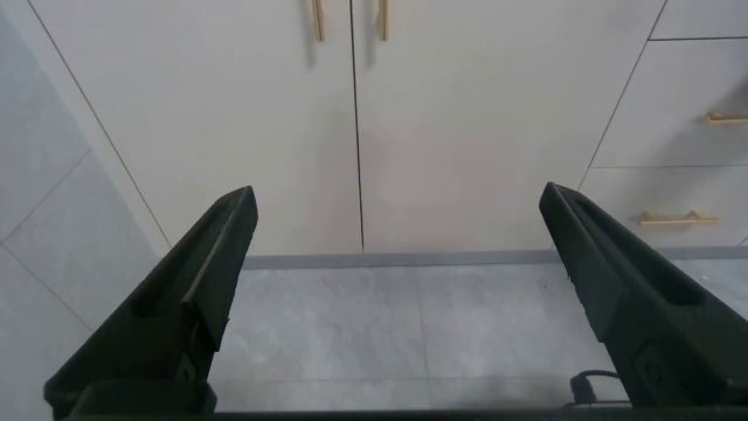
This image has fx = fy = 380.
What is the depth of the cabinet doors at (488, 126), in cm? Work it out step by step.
Physical size ~ 42.7 cm
Endpoints: (359, 126), (607, 126)
Size in pixels = 607 - 359 = 248 px
Distance = focal length * physical size / size in pixels = 380 * 42.7 / 248 = 65.4 cm
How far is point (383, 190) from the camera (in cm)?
73.2
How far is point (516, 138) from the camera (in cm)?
65.7
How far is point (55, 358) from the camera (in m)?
0.548
